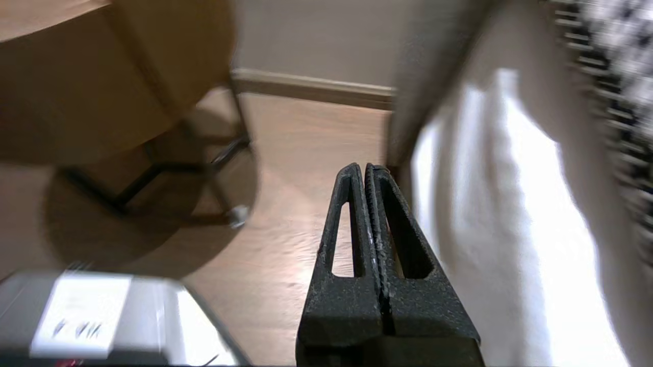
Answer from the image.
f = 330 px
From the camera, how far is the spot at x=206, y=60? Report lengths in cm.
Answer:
Somewhere near 37 centimetres.
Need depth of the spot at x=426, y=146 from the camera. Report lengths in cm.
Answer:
43 centimetres from the camera.
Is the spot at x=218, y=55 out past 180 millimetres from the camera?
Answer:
Yes.
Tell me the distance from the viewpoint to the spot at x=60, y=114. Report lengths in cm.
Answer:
Depth: 29 centimetres.
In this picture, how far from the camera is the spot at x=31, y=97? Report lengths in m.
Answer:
Depth: 0.27 metres.
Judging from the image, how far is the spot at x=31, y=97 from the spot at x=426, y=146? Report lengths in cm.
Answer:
Close to 41 centimetres.
